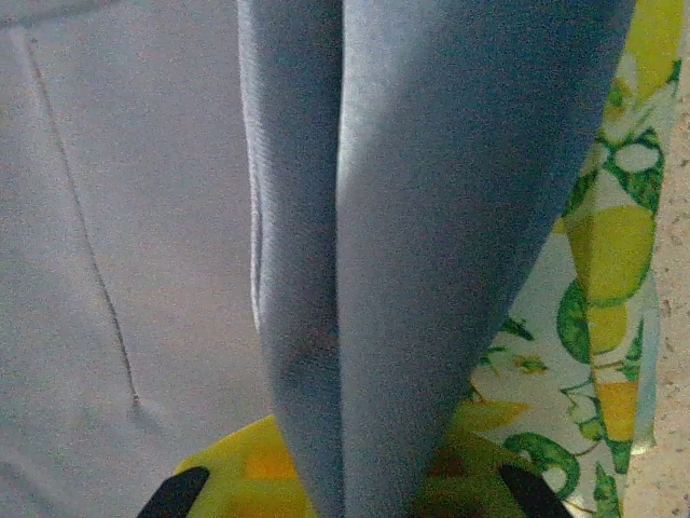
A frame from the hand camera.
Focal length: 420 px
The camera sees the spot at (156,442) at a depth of 16.7cm.
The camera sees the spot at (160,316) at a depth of 15.4cm.
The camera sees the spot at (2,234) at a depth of 15.1cm.
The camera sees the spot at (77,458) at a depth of 17.2cm.
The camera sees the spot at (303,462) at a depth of 6.6cm.
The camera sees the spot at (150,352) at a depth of 15.8cm.
